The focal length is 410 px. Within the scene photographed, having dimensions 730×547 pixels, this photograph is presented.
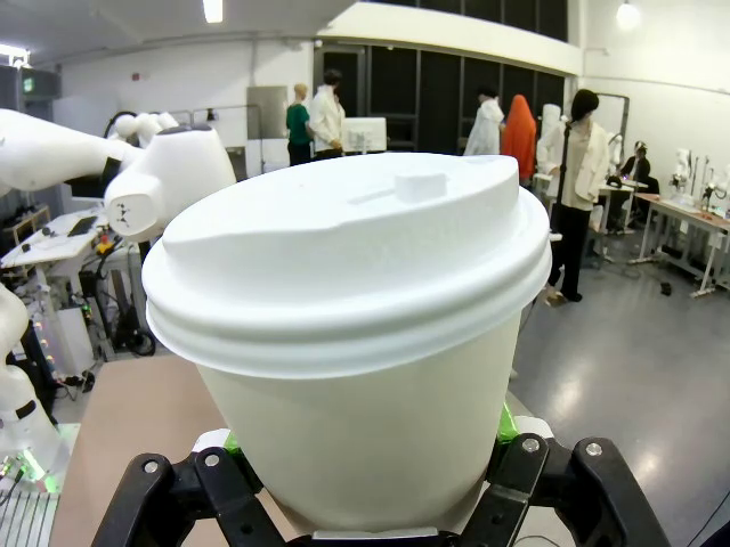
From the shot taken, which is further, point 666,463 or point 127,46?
point 127,46

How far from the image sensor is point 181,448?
668mm

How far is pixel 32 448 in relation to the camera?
64.5cm

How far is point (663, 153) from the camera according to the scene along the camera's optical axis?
17.213ft

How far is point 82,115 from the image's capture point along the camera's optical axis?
182.03 inches

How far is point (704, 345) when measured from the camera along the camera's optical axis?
250.0 centimetres

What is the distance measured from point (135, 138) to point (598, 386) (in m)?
2.938

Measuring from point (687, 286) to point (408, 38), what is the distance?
5.166 meters

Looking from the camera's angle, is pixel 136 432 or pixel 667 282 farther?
pixel 667 282

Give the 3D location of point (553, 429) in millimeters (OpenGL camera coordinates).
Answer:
(961, -741, -1878)

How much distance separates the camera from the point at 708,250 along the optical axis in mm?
3774

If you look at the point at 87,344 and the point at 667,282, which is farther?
the point at 667,282

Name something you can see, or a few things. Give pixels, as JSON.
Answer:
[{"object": "lid", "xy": [354, 252]}]

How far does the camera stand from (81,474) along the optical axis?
1.862 ft

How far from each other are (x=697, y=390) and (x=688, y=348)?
0.586 meters

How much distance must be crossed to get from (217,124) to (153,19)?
6.818ft

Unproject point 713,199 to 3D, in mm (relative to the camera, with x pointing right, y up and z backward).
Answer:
(4049, 967, -3525)

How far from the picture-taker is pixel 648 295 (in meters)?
3.349
